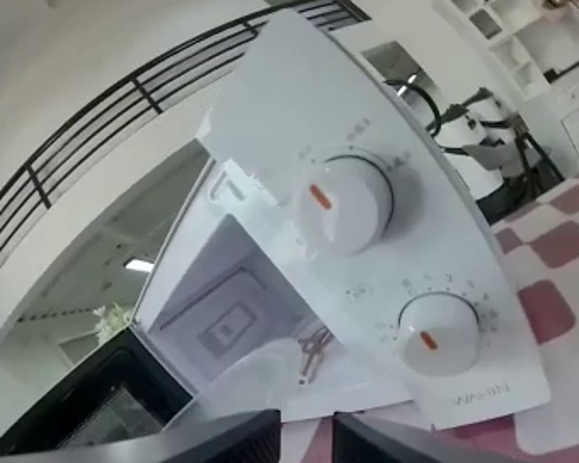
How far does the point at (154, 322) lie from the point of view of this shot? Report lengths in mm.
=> Approximately 323 mm.
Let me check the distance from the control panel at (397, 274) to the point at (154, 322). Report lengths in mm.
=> Approximately 337 mm.
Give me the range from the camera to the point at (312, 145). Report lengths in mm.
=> Approximately 112 mm.
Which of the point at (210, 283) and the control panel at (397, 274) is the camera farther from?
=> The point at (210, 283).
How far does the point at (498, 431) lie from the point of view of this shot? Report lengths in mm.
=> Approximately 100 mm.
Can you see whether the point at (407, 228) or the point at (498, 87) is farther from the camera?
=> The point at (498, 87).
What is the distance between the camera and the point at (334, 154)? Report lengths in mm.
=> Approximately 108 mm.
